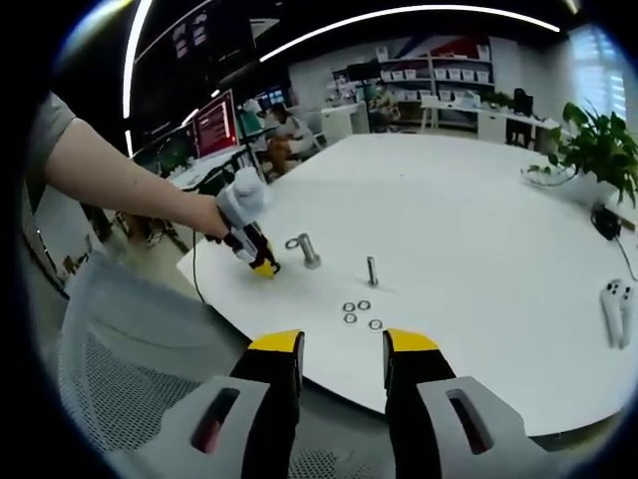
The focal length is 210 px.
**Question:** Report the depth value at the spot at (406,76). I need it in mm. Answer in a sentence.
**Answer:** The estimated depth of the spot at (406,76) from the camera is 3804 mm.

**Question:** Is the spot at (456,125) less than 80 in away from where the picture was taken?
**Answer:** No.

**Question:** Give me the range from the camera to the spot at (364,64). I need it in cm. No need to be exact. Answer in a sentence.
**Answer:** The spot at (364,64) appears at a camera distance of 294 cm.

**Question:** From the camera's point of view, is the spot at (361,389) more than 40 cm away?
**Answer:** No.

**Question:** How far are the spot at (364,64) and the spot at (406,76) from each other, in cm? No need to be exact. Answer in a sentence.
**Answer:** The direct distance between the spot at (364,64) and the spot at (406,76) works out to 163 cm.

